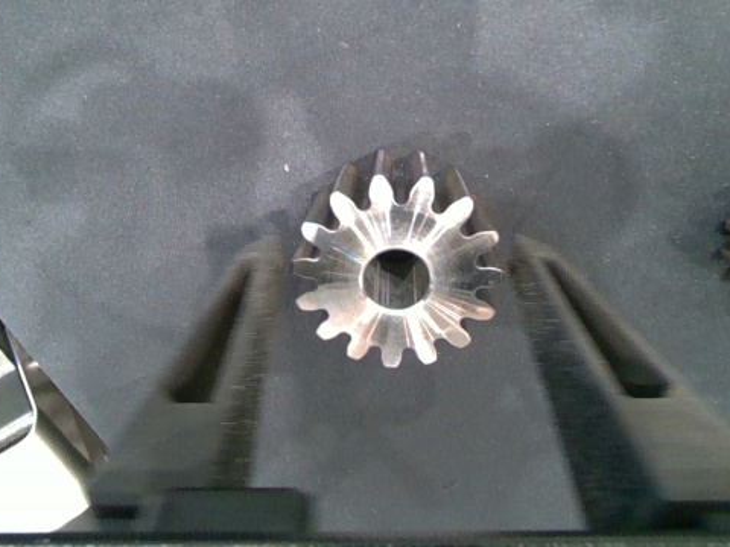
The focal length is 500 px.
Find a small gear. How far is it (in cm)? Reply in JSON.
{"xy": [397, 272], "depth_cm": 12.6}
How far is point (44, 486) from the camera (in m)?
0.264
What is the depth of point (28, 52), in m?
0.129
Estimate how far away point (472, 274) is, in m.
0.112
